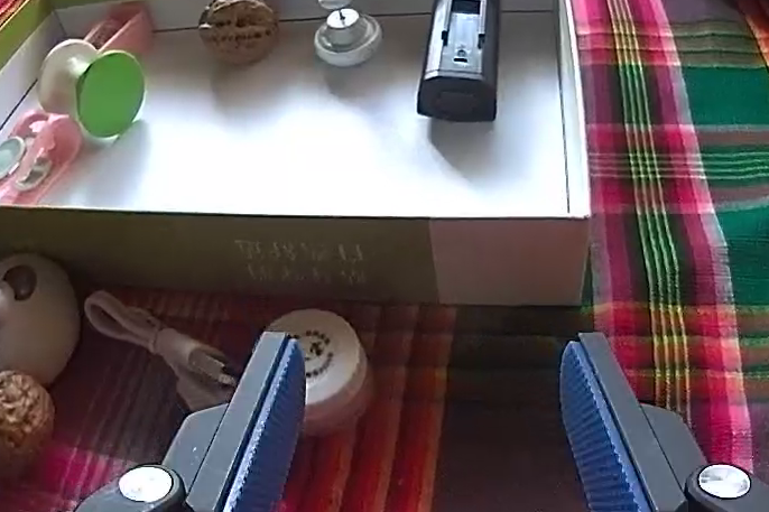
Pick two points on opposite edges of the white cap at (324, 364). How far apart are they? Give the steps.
Real span ~ 2.9 cm
Endpoints: (305, 309), (346, 424)
Span in pixels = sqrt((346 - 305)**2 + (424 - 309)**2) = 122 px
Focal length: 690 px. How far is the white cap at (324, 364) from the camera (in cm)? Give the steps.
Distance = focal length * real span / span in pixels = 690 * 2.9 / 122 = 16.4 cm
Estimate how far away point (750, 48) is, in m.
0.254
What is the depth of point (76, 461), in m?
0.157
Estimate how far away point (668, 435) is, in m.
0.088
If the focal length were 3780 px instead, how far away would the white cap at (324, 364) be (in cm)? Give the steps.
Distance = focal length * real span / span in pixels = 3780 * 2.9 / 122 = 89.9 cm
